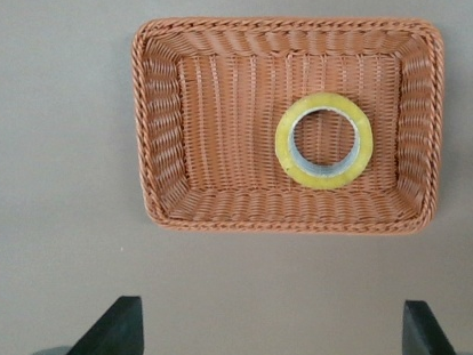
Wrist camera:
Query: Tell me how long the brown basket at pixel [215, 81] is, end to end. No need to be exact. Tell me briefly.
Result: The longest side of the brown basket at pixel [215, 81] is approximately 13 in.
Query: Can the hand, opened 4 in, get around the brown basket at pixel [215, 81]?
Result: No.
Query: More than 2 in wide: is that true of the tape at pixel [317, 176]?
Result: Yes.
